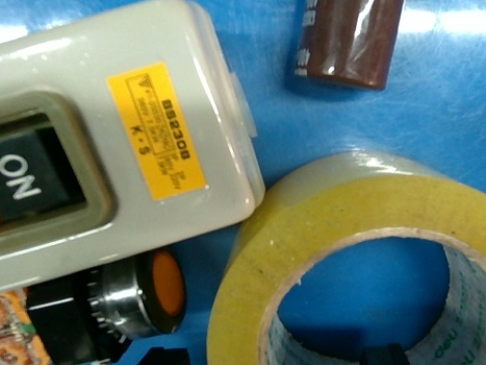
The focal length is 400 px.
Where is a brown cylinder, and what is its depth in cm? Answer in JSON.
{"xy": [352, 25], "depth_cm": 11.5}
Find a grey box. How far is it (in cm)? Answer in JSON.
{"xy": [101, 150], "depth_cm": 9.5}
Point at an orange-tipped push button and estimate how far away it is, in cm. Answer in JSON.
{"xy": [143, 294], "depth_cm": 12.8}
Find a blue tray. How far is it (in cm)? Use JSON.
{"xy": [464, 99], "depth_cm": 14.8}
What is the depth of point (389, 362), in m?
0.133
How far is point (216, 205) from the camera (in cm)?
10.2
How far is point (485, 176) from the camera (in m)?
0.157
